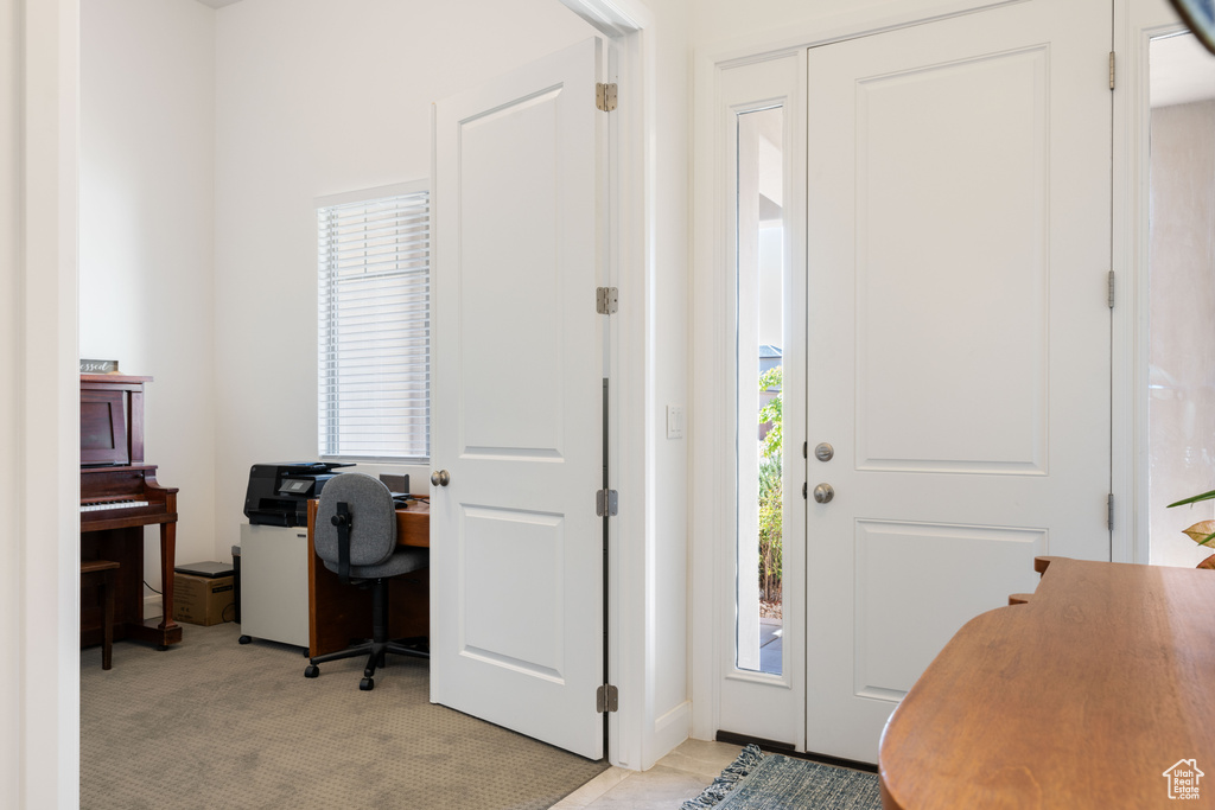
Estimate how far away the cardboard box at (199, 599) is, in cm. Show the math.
Endpoints: (173, 599), (233, 599)
Actual size: about 31.2 cm
Apparent size = 233 - 173 = 60 px
Focal length: about 830 px
Distance = focal length * actual size / apparent size = 830 * 31.2 / 60 = 431.6 cm
